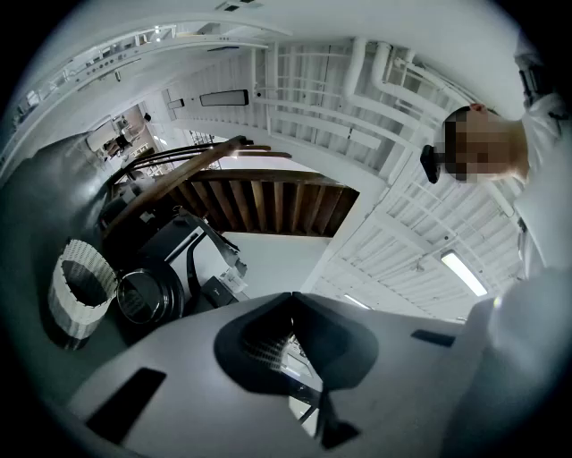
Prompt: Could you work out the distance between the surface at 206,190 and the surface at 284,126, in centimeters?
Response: 144.1 cm

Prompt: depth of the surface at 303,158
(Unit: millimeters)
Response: 1564 mm

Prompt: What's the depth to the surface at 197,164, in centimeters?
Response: 147.2 cm

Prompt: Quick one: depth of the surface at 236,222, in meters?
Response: 2.387 m

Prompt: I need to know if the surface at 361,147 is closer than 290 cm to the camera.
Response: Yep

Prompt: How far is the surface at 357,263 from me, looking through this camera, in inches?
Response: 110.7 in

